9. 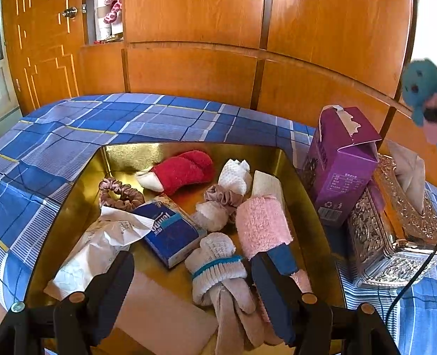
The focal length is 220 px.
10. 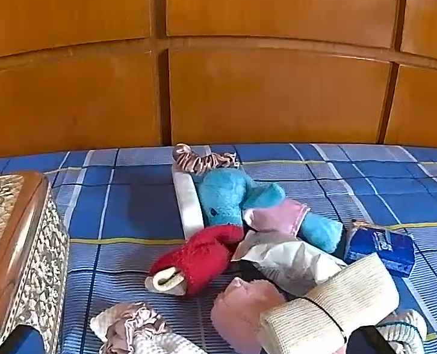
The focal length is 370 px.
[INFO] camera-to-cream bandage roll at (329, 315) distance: 224 mm
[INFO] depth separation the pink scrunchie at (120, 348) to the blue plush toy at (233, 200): 139 mm
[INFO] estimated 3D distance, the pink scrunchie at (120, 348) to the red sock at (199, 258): 99 mm
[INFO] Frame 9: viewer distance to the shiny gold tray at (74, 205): 216 mm
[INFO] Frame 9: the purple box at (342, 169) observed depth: 211 mm
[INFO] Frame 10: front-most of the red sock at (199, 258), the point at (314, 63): The red sock at (199, 258)
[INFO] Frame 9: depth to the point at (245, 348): 149 mm
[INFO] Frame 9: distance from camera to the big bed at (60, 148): 356 mm
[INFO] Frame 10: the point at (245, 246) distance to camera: 316 mm
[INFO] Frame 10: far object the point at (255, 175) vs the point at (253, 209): The point at (255, 175)
